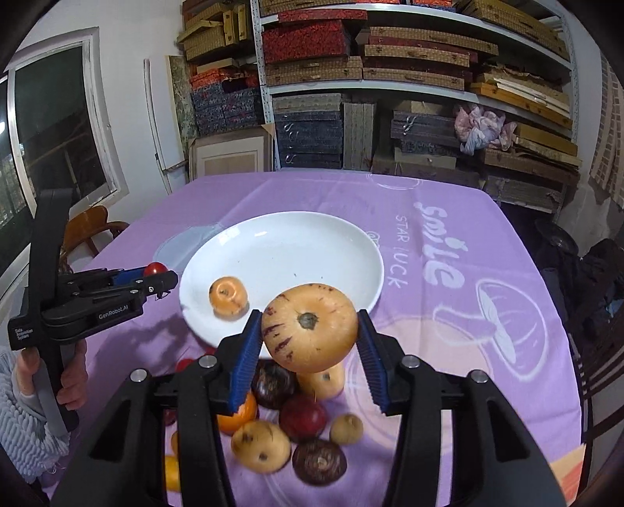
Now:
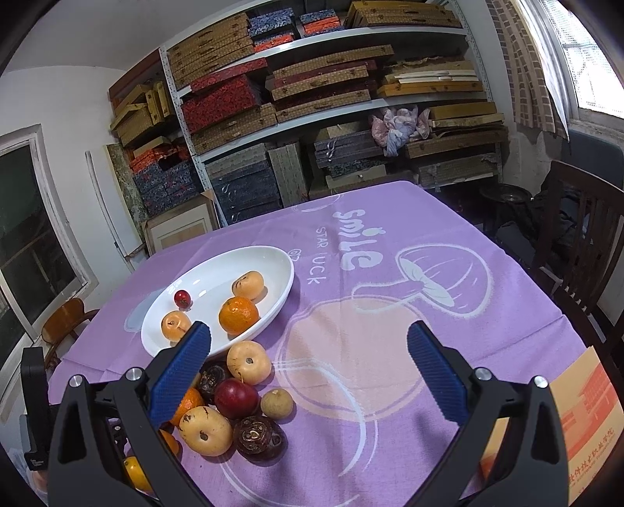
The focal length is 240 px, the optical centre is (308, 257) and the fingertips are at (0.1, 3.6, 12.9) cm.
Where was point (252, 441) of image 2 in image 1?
[317, 469]
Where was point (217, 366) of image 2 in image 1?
[282, 369]
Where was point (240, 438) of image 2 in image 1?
[304, 463]
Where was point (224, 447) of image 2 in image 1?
[279, 465]
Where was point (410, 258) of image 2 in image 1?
[489, 293]
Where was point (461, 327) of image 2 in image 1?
[515, 387]
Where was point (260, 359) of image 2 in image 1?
[338, 376]
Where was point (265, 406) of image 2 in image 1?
[335, 433]
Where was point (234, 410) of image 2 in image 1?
[303, 435]
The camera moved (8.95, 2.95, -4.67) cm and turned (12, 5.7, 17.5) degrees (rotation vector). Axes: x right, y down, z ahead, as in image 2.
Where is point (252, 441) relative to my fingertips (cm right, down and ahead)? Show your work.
Same point in image 1: (317, 469)
Lens distortion: too large to triangulate
Estimated depth ≈ 13.8 cm
Right of the camera ≈ -4.3 cm
Down from the camera ≈ 14.0 cm
Offset = (right, down, depth) − fingertips = (-4.3, 14.0, 13.8) − (0.1, 3.6, 12.9) = (-4.4, 10.4, 0.9) cm
If I closed now, would that point be between the fingertips? no
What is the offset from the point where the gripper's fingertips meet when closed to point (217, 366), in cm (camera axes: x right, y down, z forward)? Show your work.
Same point in image 1: (282, 369)
Lens distortion: too large to triangulate
Estimated depth ≈ 21.9 cm
Right of the camera ≈ -9.5 cm
Down from the camera ≈ 11.4 cm
Offset = (right, down, depth) − fingertips = (-9.5, 11.4, 21.9) − (0.1, 3.6, 12.9) = (-9.6, 7.8, 9.0) cm
If I closed now, would that point be between the fingertips? no
